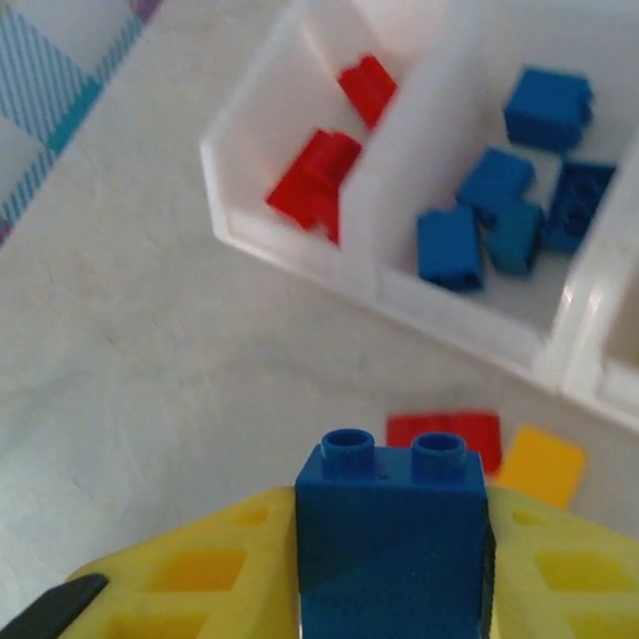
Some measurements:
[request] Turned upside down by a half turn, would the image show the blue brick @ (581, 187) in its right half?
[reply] no
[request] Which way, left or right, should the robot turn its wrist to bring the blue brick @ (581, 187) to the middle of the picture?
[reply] right
